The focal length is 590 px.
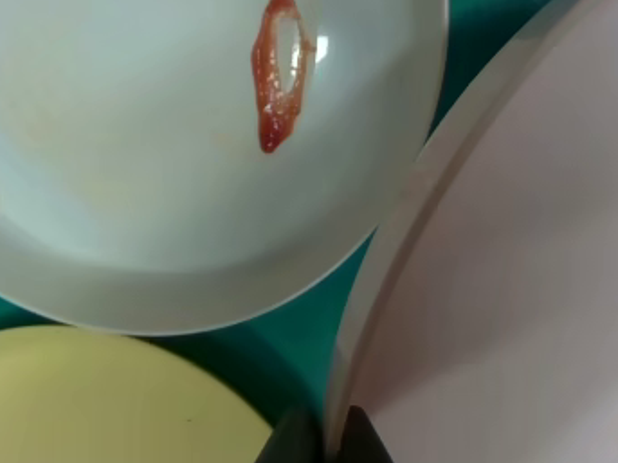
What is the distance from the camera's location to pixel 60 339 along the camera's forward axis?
0.660ft

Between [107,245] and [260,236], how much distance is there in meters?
0.054

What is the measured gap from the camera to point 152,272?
20.3cm

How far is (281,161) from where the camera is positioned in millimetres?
187

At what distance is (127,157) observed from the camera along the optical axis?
7.68 inches

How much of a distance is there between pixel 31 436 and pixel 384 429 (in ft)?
0.582

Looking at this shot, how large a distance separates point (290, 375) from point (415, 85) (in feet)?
0.361

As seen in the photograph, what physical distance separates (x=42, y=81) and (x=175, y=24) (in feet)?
0.162

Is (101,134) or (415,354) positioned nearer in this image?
(415,354)

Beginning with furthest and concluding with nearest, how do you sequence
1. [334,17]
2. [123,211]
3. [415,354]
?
1. [123,211]
2. [334,17]
3. [415,354]

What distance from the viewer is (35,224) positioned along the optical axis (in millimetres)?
204

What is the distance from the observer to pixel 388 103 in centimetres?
17.2

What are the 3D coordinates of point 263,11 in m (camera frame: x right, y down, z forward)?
(-0.013, -0.065, 0.174)

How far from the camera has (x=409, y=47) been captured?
16.4 cm

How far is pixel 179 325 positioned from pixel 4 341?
6.4 centimetres

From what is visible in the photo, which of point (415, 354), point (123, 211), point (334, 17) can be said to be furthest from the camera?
point (123, 211)

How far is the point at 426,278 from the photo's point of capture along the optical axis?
0.284 ft

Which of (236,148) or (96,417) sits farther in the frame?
(96,417)

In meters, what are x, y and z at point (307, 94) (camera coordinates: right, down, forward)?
(0.000, -0.042, 0.179)

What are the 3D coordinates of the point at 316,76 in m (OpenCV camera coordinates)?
(0.002, -0.047, 0.177)

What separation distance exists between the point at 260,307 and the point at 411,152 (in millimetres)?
66

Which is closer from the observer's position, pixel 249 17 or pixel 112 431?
pixel 249 17

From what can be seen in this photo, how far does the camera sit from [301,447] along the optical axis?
0.077m
